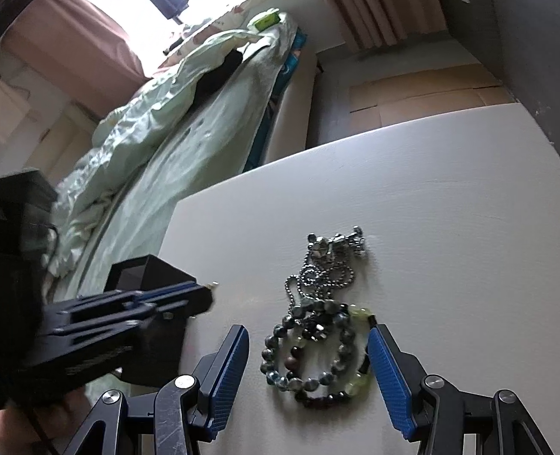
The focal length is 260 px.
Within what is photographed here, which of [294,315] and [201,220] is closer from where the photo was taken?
[294,315]

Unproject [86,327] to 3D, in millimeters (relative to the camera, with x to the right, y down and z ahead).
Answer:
(-104, 47, 104)

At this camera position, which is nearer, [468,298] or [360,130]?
[468,298]

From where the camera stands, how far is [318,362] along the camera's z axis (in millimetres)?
144

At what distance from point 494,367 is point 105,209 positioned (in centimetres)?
96.5

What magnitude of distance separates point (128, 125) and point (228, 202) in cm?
105.6

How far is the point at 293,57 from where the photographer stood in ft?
3.055

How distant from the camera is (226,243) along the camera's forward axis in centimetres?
25.3

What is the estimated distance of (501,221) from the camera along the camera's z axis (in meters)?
0.119

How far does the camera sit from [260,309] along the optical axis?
19.0 centimetres

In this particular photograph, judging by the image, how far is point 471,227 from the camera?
0.130 meters

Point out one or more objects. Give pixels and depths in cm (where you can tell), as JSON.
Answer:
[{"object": "chain", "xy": [323, 269]}, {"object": "box", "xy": [148, 273], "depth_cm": 20.7}, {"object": "beaded bracelets", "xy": [315, 354]}]

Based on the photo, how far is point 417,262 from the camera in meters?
0.142

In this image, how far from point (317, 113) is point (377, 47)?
0.677m

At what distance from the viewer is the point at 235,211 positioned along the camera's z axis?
27.2cm

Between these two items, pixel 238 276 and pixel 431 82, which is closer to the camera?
pixel 238 276

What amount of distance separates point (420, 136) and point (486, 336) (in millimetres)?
161

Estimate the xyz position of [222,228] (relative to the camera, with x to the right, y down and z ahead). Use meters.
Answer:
(-0.060, 0.000, 0.270)
